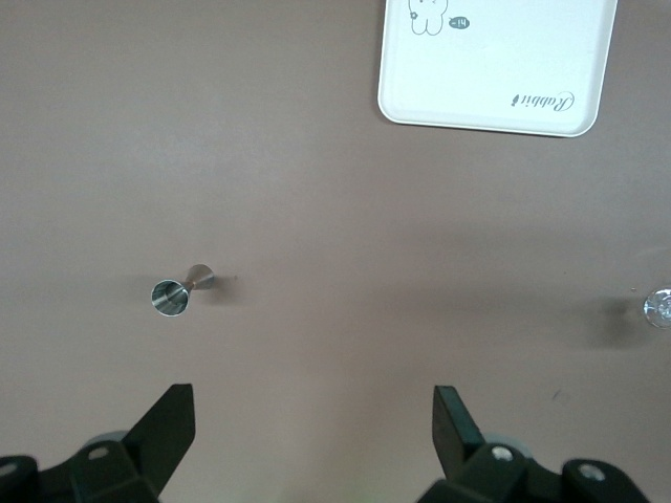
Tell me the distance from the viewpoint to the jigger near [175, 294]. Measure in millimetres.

It's roughly 523 millimetres from the lens.

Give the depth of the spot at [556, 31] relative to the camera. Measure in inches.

Somewhere near 21.8 inches.

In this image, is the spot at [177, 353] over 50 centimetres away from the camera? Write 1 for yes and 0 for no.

1

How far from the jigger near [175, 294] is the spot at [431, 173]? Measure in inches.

roughly 15.4 inches

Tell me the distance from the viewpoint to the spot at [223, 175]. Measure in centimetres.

I'd say 59.3 centimetres.

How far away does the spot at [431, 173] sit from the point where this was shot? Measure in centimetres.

Maybe 59.0 centimetres.

